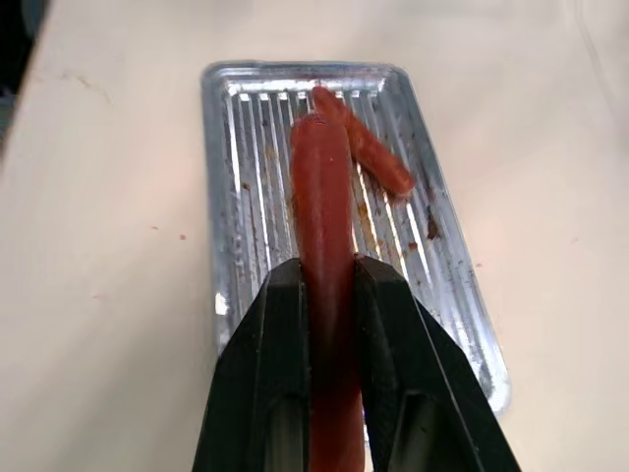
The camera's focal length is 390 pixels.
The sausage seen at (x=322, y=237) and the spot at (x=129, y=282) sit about 16.2cm from each other.
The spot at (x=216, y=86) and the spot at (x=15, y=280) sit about 16.1cm from each other.
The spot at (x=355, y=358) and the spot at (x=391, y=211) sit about 15.7cm from each other.
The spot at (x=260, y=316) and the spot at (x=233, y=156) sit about 18.0cm from each other.
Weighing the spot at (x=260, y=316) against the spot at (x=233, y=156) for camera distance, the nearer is the spot at (x=260, y=316).
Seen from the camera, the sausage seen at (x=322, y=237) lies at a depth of 8.8cm.
